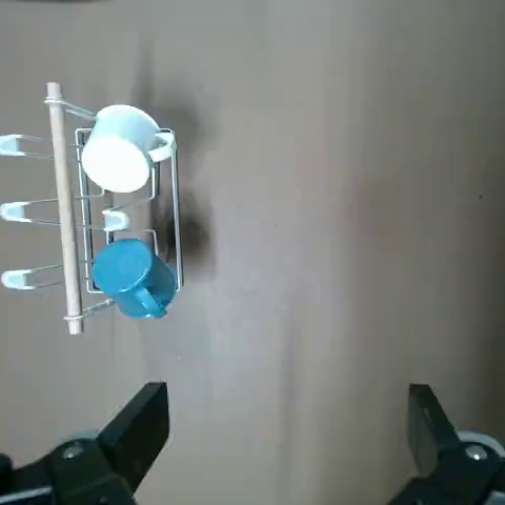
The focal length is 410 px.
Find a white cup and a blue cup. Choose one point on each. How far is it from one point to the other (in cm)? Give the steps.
White cup: at (123, 147), depth ~ 40.5 cm
Blue cup: at (134, 278), depth ~ 42.4 cm
Offset in the image plane ~ 13.1 cm
Depth offset = 42.4 - 40.5 = 1.9 cm
Distance = sqrt(offset in the image plane**2 + depth offset**2) = sqrt(13.1**2 + 1.9**2) = 13.2 cm
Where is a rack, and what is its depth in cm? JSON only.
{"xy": [65, 209], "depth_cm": 40.3}
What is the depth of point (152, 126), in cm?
44.8
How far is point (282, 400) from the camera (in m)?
0.619
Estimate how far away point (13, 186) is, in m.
0.563
